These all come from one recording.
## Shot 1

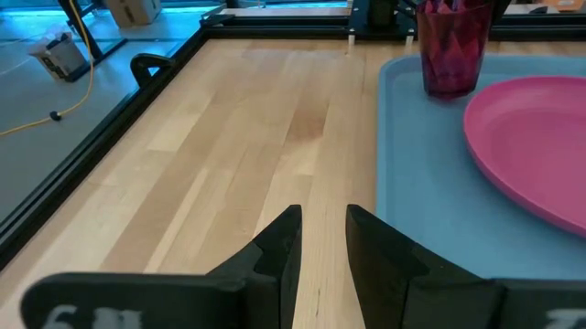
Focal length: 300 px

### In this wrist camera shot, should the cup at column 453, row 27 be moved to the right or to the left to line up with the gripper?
left

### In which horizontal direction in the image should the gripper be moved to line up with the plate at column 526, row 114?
right

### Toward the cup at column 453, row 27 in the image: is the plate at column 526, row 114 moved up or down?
up

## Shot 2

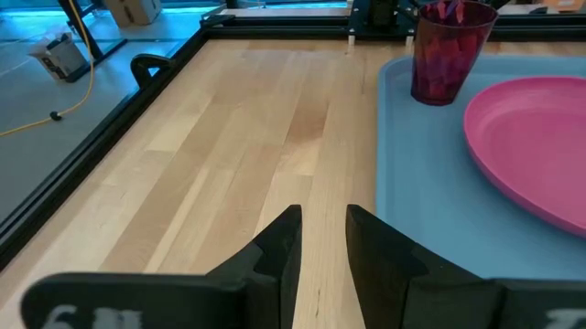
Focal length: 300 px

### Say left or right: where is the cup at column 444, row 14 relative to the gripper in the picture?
right

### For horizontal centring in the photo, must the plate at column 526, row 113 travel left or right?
left

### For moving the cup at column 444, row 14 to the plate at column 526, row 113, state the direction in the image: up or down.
down

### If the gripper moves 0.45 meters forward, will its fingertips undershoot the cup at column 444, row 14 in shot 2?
nope

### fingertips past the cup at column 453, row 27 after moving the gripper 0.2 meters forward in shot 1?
nope

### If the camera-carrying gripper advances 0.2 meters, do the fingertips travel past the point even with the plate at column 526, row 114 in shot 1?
nope

